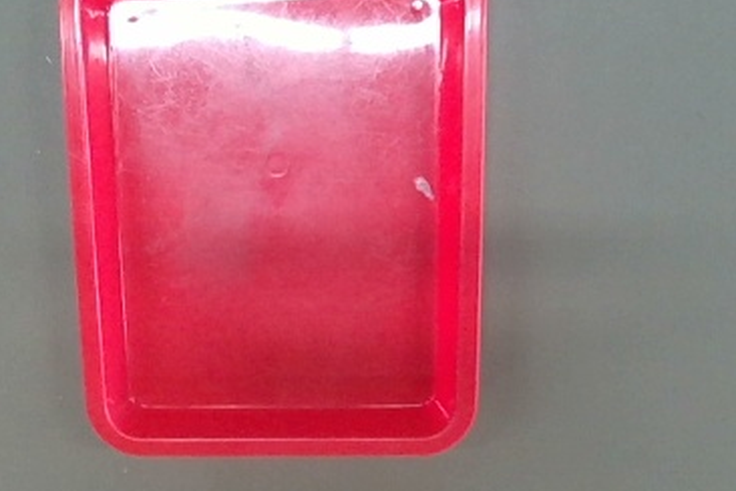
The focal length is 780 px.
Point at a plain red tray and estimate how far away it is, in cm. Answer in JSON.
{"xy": [276, 97], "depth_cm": 51.4}
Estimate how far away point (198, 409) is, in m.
0.553
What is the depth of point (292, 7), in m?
0.502
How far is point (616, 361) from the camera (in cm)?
53.7
